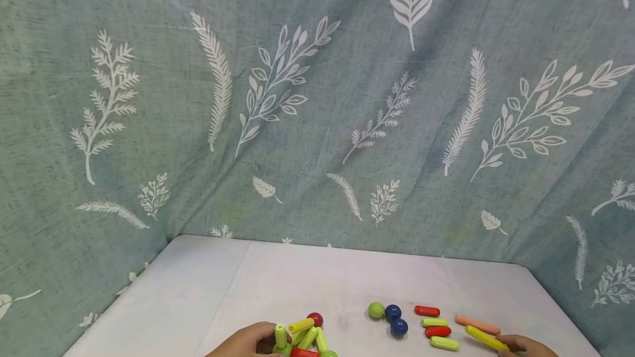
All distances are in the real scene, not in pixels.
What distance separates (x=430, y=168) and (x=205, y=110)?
54.3 cm

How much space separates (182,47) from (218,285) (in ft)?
1.821

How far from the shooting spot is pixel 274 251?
0.788 metres

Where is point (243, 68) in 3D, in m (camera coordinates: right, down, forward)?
(-0.156, -0.258, 0.611)

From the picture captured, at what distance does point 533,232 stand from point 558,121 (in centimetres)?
31.2

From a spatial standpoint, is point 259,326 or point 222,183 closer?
point 259,326

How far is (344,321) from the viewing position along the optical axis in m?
0.578

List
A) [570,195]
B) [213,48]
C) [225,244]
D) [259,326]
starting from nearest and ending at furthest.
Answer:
[259,326], [213,48], [570,195], [225,244]

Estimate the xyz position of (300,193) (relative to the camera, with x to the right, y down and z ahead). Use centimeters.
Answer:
(-4.3, 4.5, 73.6)

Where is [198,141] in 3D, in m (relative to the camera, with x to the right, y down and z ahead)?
(-0.261, -0.090, 0.637)

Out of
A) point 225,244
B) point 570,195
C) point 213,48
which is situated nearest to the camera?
point 213,48

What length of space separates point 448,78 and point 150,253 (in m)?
0.847

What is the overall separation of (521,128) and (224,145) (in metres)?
0.712

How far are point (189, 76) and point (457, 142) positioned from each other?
604 mm

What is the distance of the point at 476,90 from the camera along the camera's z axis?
24.32 inches

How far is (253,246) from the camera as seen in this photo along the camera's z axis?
79.8 cm

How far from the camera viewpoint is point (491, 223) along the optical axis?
73.8 centimetres

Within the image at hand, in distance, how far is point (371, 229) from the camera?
2.520 feet

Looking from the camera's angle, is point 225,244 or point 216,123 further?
point 225,244

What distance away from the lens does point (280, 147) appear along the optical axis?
71.4 centimetres

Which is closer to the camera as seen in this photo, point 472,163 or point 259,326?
point 259,326

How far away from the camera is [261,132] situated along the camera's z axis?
2.300 ft

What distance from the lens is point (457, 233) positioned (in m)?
0.756
